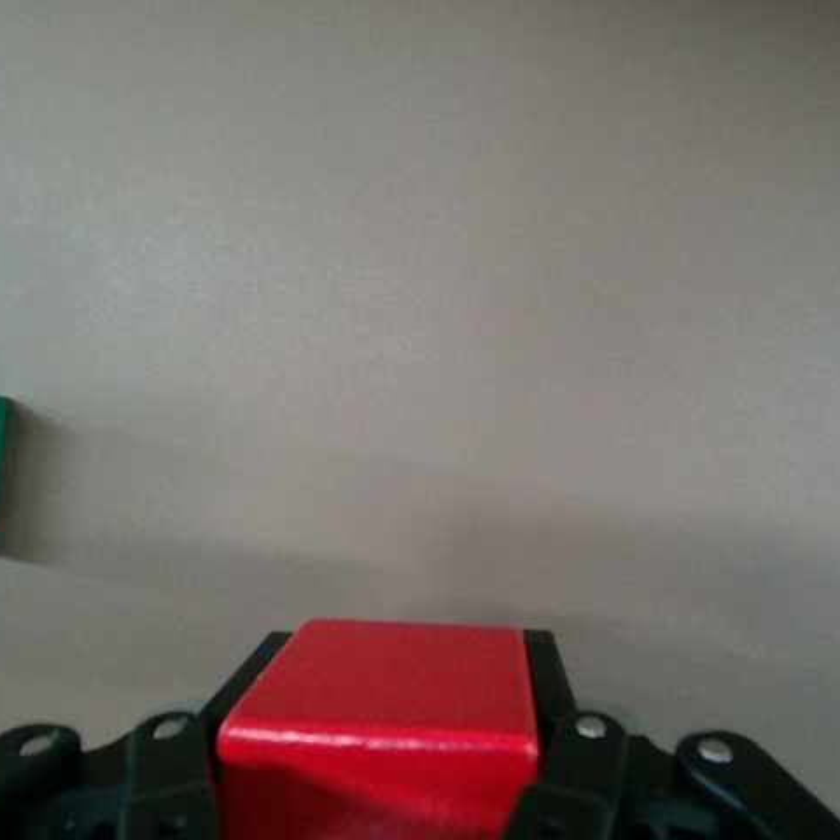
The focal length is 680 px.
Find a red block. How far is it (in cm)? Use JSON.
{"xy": [385, 730], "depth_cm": 10.9}
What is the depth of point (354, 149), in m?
0.240
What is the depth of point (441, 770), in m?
0.107
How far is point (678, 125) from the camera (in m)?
0.237
